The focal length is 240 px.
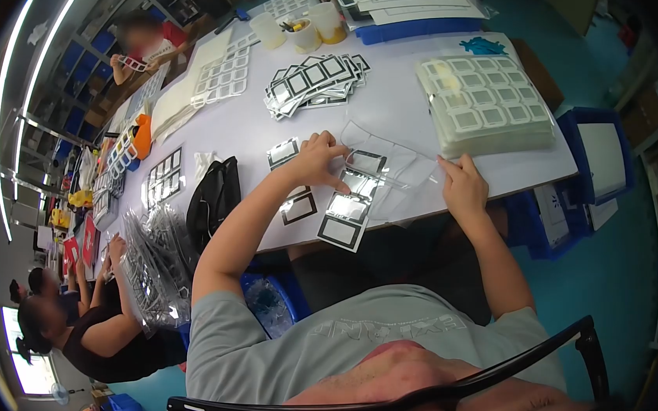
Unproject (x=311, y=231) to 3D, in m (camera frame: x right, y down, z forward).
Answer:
(-0.036, 0.055, 0.505)

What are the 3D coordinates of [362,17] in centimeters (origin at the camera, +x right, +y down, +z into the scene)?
(9.6, -54.4, 53.0)

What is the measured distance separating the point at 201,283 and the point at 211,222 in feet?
0.716

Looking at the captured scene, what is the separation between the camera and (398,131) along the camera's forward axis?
0.510 meters

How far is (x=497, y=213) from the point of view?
58.2 centimetres

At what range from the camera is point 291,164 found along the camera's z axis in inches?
17.68

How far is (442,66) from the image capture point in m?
0.453

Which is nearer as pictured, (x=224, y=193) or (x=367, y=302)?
(x=367, y=302)

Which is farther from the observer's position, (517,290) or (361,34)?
(361,34)

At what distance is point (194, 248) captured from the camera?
21.07 inches

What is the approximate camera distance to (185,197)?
2.076ft

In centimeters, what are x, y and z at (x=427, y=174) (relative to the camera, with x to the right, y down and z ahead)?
(20.0, -6.4, 46.0)

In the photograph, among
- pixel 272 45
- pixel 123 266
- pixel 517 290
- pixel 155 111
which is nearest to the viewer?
pixel 517 290

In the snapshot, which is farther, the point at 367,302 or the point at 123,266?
the point at 123,266

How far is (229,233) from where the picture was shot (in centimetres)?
39.4

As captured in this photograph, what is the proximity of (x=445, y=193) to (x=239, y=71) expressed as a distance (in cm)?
79.3

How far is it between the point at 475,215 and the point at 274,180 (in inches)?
14.79

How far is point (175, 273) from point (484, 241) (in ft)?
2.246

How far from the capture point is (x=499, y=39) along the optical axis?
49.9 centimetres

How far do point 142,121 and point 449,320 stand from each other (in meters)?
1.288

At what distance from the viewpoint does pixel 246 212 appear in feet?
1.348

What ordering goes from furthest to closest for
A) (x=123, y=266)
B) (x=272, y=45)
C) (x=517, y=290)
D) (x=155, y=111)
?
1. (x=155, y=111)
2. (x=272, y=45)
3. (x=123, y=266)
4. (x=517, y=290)

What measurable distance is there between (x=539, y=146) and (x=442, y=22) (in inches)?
17.84
